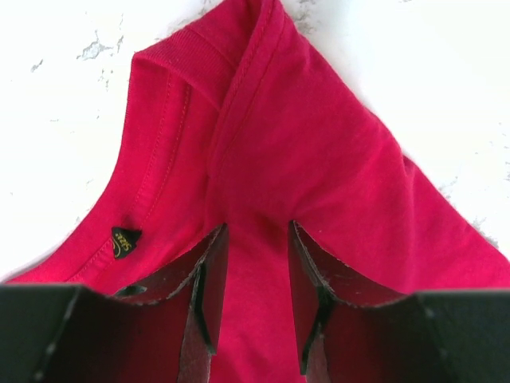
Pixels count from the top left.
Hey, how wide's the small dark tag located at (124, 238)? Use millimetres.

Around 10 millimetres.

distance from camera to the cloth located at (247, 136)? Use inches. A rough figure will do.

Around 5 inches.

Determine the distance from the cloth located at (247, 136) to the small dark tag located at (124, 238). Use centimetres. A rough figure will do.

Around 7 centimetres.

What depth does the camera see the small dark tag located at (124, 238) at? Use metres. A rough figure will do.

Around 0.14 metres.

